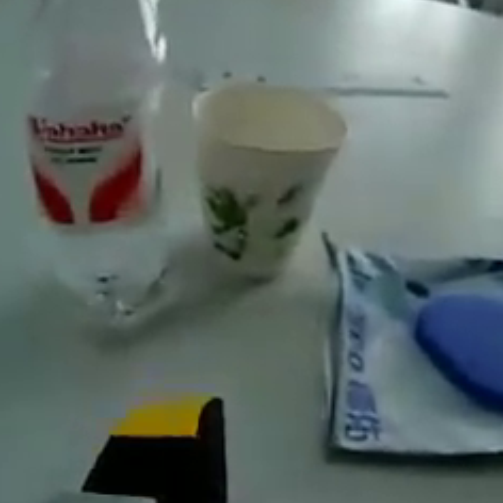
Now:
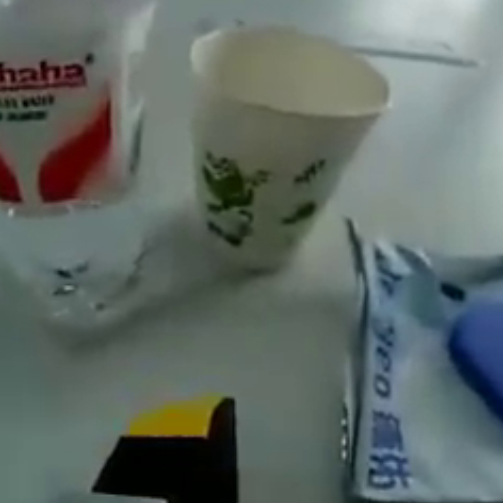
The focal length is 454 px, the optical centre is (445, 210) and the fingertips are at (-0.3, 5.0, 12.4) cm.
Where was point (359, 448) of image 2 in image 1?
[337, 409]
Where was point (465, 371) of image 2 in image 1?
[429, 352]
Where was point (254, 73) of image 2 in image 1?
[241, 122]
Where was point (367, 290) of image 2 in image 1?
[341, 287]
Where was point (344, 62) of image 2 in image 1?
[315, 107]
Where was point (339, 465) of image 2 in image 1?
[321, 424]
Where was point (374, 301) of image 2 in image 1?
[347, 295]
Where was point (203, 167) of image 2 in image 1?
[207, 196]
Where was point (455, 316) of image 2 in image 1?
[419, 308]
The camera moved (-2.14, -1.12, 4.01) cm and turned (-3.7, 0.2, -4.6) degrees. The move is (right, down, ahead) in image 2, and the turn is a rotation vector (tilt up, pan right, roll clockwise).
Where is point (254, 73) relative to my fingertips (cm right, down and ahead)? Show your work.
In image 1: (241, 122)
Lens distortion: too large to triangulate
Estimated depth ≈ 15.6 cm
Right of the camera ≈ -7.3 cm
Down from the camera ≈ -5.2 cm
Offset = (right, down, depth) - fingertips = (-7.3, -5.2, 15.6) - (-0.3, 5.0, 12.4) = (-7.0, -10.2, 3.2) cm
Between the fingers? no
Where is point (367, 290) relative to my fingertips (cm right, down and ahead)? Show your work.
In image 1: (341, 287)
Lens distortion: small
Corrected for the turn = (341, 287) rotated by (3.7, -0.2, 4.6) degrees = (336, 249)
Shift in y = 249 - 290 = -41 px
Pixels from centre = 249 - 210 = 39 px
Depth = (focal length * move down - pixels from centre * move ahead) / shift = (454 * (-1.12) - 39 * 4.01) / (-41) = (-508.48 - 156.39) / (-41) = -664.87 / (-41) = 16.2 cm
Right of the camera = (x - centre x) * depth / focal length = (367 - 445) * 16.2 / 454 = -2.8 cm
Down from the camera = (y - centre y) * depth / focal length = (290 - 210) * 16.2 / 454 = 2.9 cm
Offset = (right, down, depth) - fingertips = (-2.8, 2.9, 16.2) - (-0.3, 5.0, 12.4) = (-2.5, -2.1, 3.8) cm
Between the fingers? no
